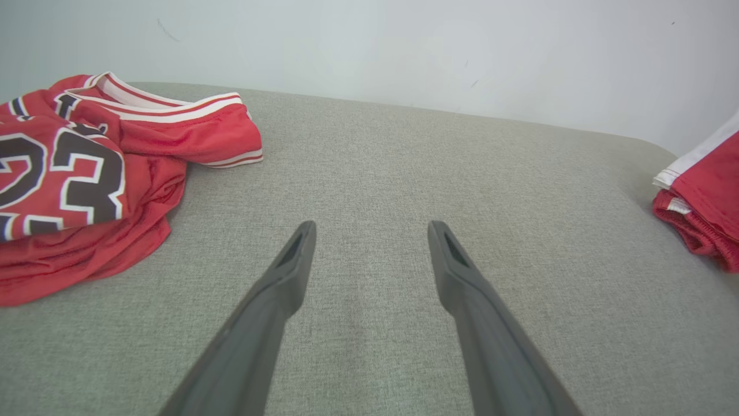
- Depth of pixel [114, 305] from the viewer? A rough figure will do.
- 16 cm.
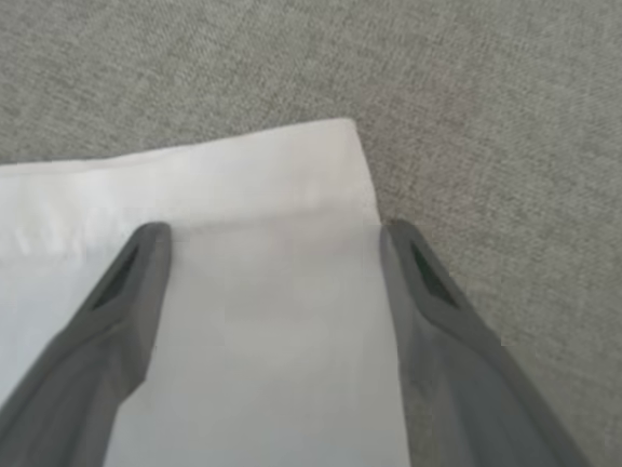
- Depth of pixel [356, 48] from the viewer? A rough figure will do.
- 11 cm.
